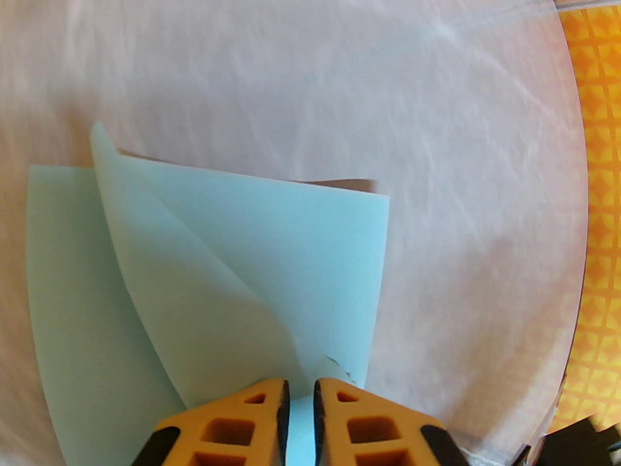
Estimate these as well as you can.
how far to strafe and how far to raise or lower to aim at the paper at pixel (248, 280)
Give it in m. Roughly is fine.
Answer: I'd say 0.00m to the left and 0.03m up.
